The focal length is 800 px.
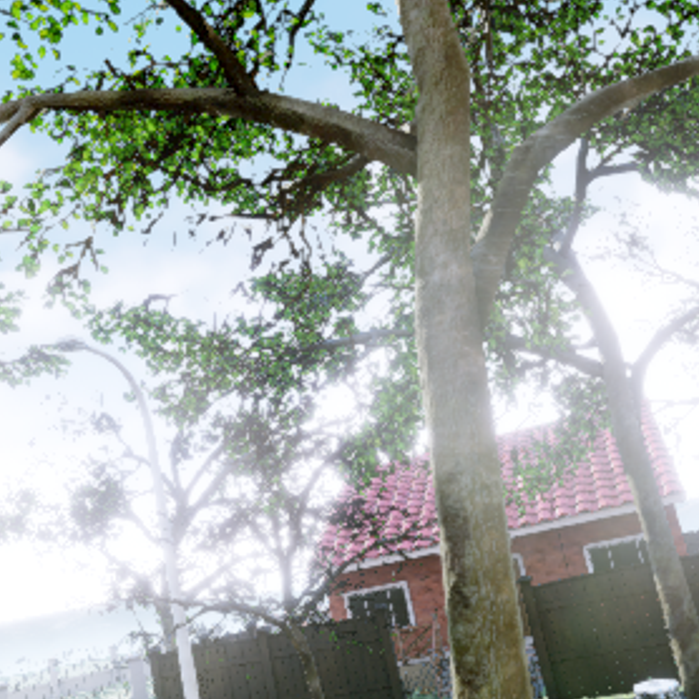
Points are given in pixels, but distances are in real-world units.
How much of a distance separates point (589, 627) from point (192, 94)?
42.9 feet

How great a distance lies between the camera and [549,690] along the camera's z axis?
51.9 feet

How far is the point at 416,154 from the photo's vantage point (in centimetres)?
610

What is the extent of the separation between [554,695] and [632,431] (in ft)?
19.1

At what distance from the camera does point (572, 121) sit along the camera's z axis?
6.58 meters

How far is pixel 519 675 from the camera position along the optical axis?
4.74 m

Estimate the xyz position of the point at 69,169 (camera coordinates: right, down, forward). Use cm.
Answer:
(-361, -225, 1047)

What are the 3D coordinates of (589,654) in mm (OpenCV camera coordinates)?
(4798, 6183, 15764)

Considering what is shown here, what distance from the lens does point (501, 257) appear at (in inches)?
234

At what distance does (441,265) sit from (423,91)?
1.48 metres

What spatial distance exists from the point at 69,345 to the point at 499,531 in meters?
11.3

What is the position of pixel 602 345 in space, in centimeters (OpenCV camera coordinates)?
(458, 1, 1493)

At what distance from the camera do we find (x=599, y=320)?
15060 millimetres

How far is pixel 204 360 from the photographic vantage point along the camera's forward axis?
17.1 m

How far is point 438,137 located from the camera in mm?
5927

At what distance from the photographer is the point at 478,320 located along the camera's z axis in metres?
5.52
